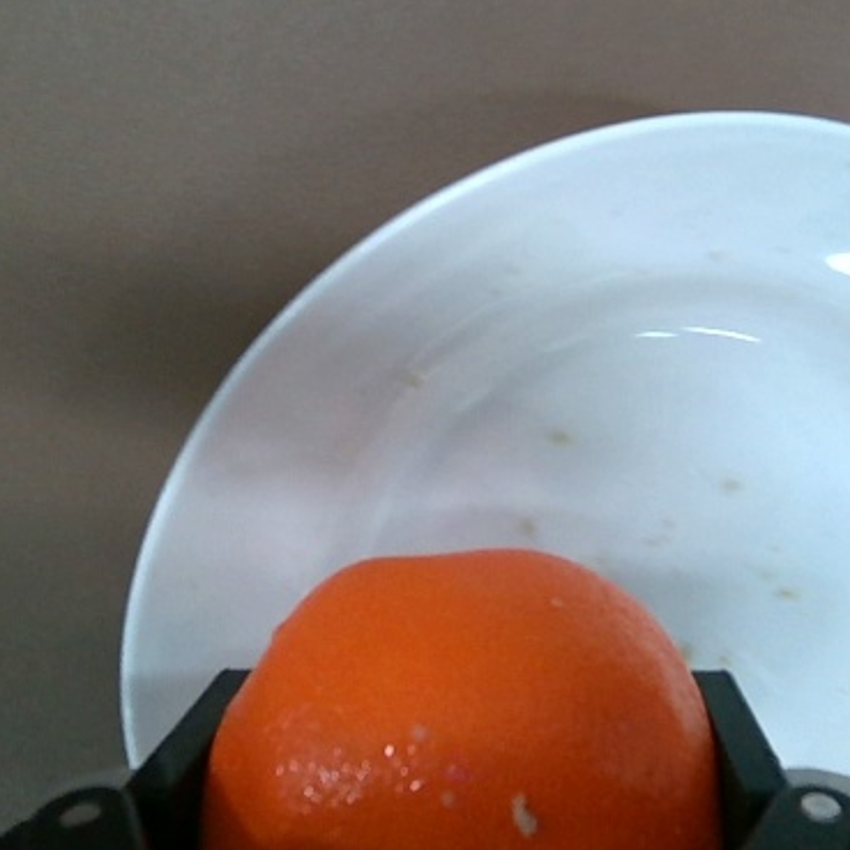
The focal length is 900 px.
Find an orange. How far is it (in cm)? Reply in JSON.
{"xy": [466, 729], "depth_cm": 10.6}
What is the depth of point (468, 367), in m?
0.18
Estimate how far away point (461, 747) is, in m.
0.10
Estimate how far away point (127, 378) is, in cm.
18.1
